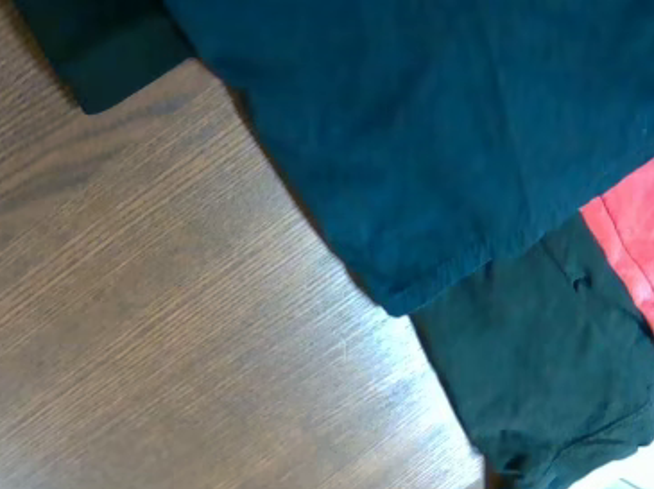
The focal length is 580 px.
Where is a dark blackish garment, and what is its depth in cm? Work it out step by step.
Location: (556, 373)
Edge pixels: (458, 420), (638, 312)
Size in pixels = √((638 − 458)² + (420 − 312)²) = 210 px
Actual size ≈ 12.0 cm
Distance from the camera = focal length × actual size / size in pixels = 580 × 12.0 / 210 = 33.1 cm
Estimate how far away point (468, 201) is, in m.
0.281
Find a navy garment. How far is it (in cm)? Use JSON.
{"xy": [457, 115], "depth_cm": 25.9}
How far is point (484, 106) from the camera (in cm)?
25.8
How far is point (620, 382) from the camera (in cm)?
34.8
